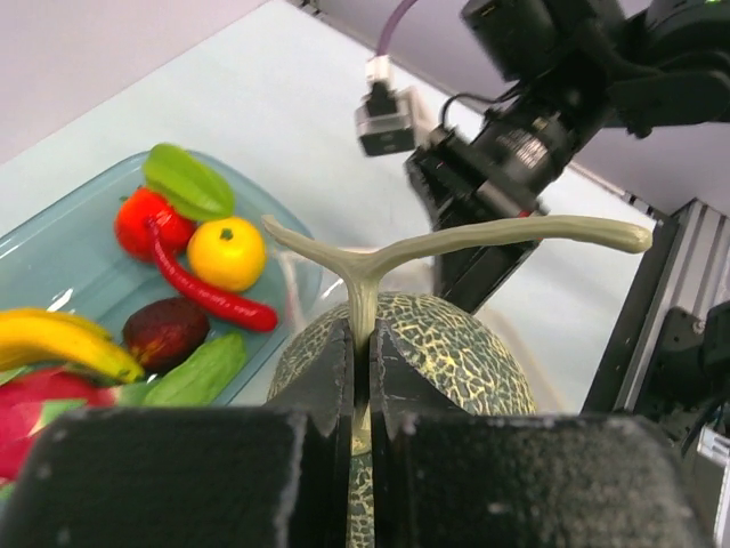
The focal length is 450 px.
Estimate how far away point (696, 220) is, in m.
0.642
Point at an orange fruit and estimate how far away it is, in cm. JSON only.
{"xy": [225, 254], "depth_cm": 42.6}
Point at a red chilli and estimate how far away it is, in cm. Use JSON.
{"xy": [205, 292], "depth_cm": 42.6}
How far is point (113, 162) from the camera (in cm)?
53.5
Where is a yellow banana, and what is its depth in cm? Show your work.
Location: (57, 341)
Endpoints: (68, 369), (75, 315)
Size in pixels = √((75 - 68)² + (369 - 315)²) = 54 px
Actual size ≈ 4.6 cm
Distance = focal length · actual size / size in pixels = 450 · 4.6 / 54 = 38.3 cm
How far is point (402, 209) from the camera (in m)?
0.573
